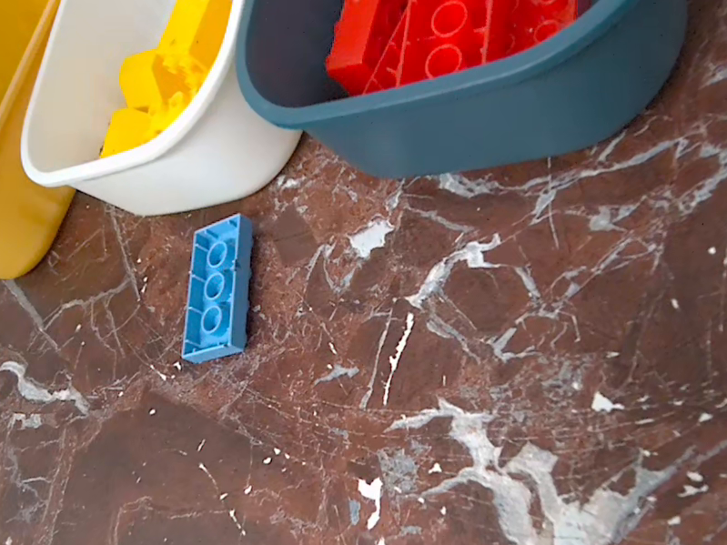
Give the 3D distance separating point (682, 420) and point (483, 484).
roughly 6.5 centimetres
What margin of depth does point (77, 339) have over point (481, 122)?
roughly 16.9 centimetres
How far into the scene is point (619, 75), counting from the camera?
roughly 18.9 centimetres
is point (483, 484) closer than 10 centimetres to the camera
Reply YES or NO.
NO
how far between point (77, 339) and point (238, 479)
roughly 16.6 centimetres
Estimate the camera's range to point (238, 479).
roughly 26.3 centimetres
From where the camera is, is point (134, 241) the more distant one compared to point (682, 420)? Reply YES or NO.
YES
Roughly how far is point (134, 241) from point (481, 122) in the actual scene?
roughly 24.5 centimetres
